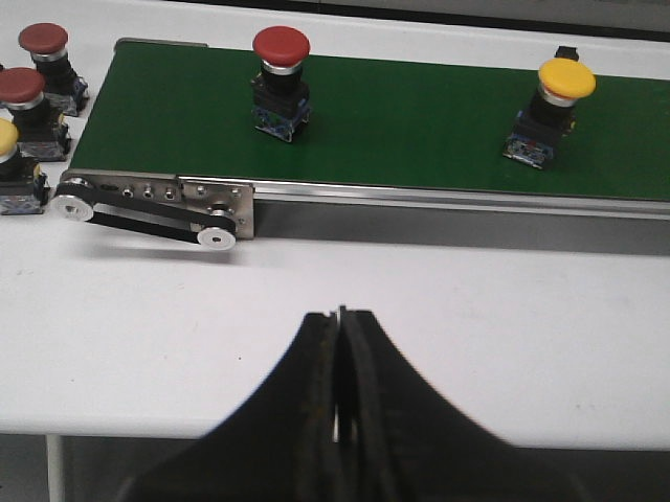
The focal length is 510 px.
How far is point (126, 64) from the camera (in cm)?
42.7
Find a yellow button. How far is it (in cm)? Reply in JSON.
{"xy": [566, 77], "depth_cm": 35.4}
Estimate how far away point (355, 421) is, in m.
0.090
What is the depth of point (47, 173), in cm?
44.0
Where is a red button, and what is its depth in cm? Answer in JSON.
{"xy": [283, 46], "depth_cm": 34.0}
